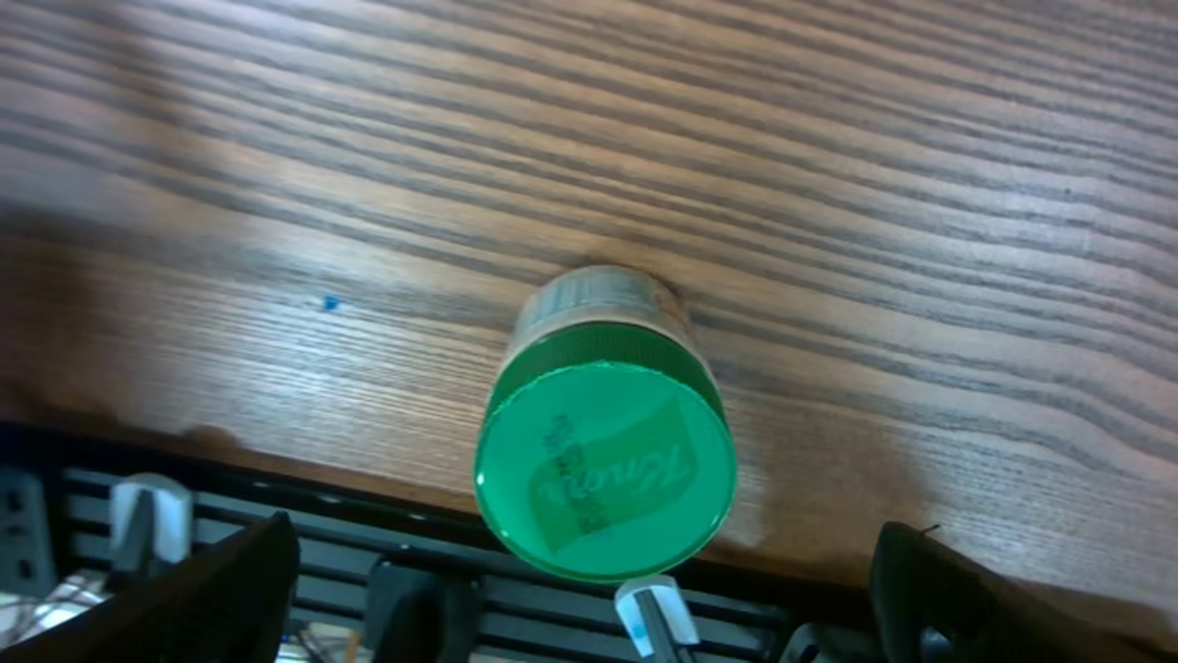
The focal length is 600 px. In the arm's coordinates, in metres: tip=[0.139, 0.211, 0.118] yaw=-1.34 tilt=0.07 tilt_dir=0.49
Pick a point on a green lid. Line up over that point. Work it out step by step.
Green lid: at (602, 461)
Where the gripper would land: (587, 403)
Gap right in the image ≈ 0.004 m
Gap up in the image ≈ -0.015 m
Image right, in the arm's axes = (cos(yaw), sin(yaw)) = (cos(-1.34), sin(-1.34)) = (0.229, -0.973)
Image up, in the arm's axes = (-sin(yaw), cos(yaw)) = (0.973, 0.229)
Move = gap right · image right + gap up · image up = 0.004 · (0.229, -0.973) + (-0.015) · (0.973, 0.229) = (-0.014, -0.007) m
Goal = tip + move = (0.139, 0.211) + (-0.014, -0.007) = (0.125, 0.204) m
Distance to move = √((-0.014)² + (-0.007)²) = 0.016 m
Already lined up (within 0.02 m)? 0.016 < 0.02, so yes
